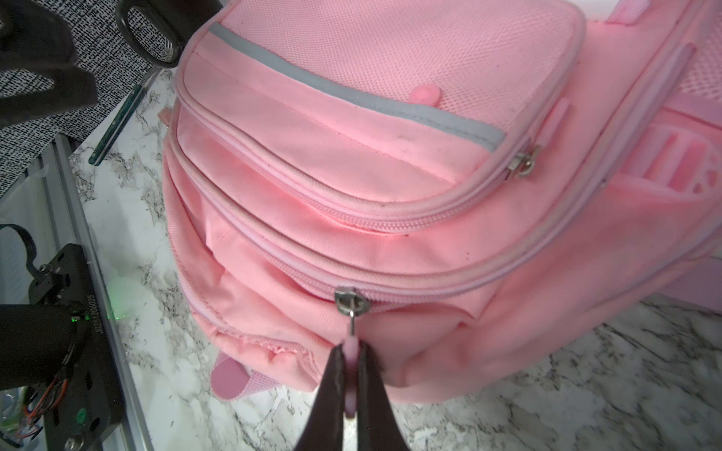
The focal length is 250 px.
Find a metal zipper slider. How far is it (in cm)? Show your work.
Position in the image: (352, 304)
Endpoints: (341, 313), (368, 301)
Size in the image = √((368 - 341)² + (313 - 301)²) = 30 px
Physical size ≈ 1.2 cm
Distance from the camera = focal length × physical size / size in the image = 250 × 1.2 / 30 = 10.0 cm
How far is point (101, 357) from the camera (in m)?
0.226
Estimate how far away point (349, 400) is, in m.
0.078
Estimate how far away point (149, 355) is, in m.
0.221
